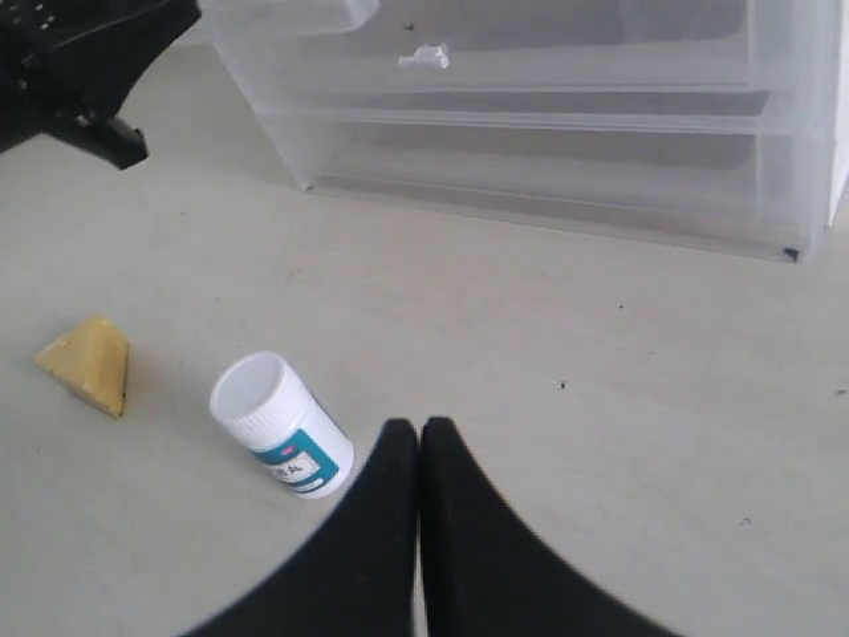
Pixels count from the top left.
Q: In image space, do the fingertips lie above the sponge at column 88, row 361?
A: no
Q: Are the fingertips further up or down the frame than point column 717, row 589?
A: up
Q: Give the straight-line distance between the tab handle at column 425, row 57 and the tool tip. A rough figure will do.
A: about 27 centimeters
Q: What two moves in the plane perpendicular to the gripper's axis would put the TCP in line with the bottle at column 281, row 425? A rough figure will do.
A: left 5 centimeters, down 7 centimeters
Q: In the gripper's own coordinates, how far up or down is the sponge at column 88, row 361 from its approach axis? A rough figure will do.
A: down 11 centimeters
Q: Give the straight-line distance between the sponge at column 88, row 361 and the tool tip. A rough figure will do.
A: about 35 centimeters
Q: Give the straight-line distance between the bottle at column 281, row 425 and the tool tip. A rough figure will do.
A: about 15 centimeters
